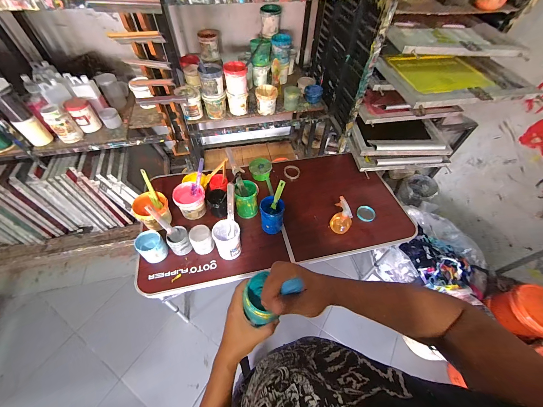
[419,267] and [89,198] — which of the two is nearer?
[419,267]

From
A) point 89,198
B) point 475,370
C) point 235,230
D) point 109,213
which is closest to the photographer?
point 475,370

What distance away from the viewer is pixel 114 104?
4.408 ft

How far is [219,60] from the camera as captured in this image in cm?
151.5

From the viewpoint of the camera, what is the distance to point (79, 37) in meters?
1.356

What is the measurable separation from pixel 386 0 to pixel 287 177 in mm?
777

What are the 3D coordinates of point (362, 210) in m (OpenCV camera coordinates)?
(0.421, 0.032, 1.064)

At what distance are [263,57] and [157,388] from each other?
1946 millimetres

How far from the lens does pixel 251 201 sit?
95.5 cm

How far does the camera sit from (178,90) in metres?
1.209

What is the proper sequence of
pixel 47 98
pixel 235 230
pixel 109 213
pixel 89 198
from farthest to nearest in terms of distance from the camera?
pixel 109 213, pixel 89 198, pixel 47 98, pixel 235 230

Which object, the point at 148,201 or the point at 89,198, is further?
the point at 89,198

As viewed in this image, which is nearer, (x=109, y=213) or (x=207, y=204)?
(x=207, y=204)

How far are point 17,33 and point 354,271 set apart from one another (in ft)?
8.003

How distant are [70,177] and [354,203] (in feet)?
4.901

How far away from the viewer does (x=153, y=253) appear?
85.4cm

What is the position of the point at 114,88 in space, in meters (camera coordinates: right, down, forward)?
(-0.881, -0.648, 1.286)

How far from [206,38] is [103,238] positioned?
1452 mm

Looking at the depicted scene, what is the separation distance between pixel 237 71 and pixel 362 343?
162.9 cm

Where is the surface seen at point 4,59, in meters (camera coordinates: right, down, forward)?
(-1.241, -0.667, 1.066)

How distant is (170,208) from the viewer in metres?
1.014

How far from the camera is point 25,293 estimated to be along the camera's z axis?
1.413 metres

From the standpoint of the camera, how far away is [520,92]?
844 millimetres
